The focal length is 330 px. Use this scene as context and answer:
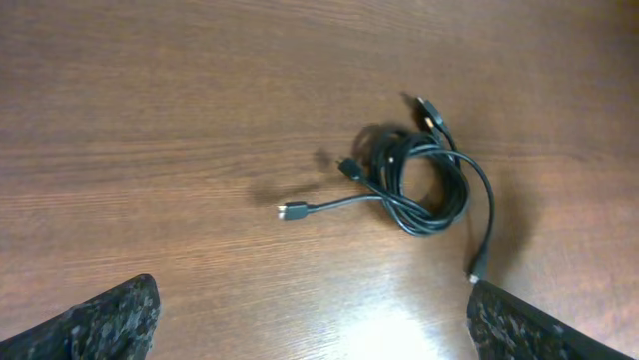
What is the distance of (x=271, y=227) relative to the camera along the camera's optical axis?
295 millimetres

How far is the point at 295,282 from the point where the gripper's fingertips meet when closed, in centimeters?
20.9

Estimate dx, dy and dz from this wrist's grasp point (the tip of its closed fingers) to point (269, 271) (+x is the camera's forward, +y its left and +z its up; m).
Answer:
(0.192, 0.044, -0.047)

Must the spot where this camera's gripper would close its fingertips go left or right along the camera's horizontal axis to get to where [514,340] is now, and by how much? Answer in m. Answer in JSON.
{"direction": "right", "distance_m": 0.048}

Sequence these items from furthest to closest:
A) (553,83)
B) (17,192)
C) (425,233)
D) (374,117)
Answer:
(553,83), (374,117), (425,233), (17,192)

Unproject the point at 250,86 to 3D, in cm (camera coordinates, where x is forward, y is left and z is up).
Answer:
(31.1, 6.7, 9.0)

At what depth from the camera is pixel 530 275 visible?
41.5cm

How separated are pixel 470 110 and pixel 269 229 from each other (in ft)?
1.01

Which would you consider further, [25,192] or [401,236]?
[401,236]

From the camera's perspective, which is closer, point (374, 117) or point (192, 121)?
point (192, 121)

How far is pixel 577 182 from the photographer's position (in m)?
0.49

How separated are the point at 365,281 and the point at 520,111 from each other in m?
0.35

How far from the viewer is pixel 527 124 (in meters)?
0.47

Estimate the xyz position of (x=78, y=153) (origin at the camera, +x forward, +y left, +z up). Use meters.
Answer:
(0.246, 0.186, 0.021)

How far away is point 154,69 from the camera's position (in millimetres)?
279

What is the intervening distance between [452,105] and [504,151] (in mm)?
101

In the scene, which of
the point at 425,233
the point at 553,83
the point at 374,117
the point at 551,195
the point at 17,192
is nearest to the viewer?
the point at 17,192

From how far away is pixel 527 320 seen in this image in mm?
72

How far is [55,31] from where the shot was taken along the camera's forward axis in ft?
0.84

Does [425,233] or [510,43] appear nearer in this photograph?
[425,233]

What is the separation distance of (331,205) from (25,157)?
239 millimetres

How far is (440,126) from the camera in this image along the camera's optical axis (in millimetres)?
376

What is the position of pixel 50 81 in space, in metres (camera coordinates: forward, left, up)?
(0.248, 0.208, 0.076)

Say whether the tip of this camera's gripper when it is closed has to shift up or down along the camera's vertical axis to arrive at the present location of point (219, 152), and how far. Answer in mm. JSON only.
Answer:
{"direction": "up", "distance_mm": 59}

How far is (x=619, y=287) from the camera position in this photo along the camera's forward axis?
48.5 centimetres

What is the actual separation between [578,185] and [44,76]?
2.158ft

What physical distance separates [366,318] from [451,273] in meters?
0.12
